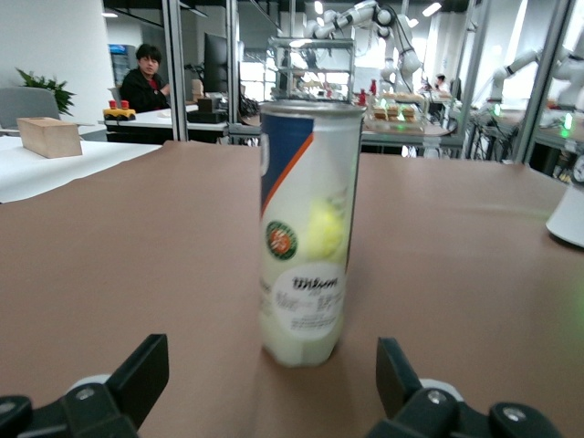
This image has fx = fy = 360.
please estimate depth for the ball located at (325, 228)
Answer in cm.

24 cm from the camera.

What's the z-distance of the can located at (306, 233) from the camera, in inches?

About 10 in.

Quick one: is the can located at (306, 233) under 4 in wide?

yep

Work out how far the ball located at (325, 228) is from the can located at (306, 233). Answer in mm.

Around 14 mm, point to point.

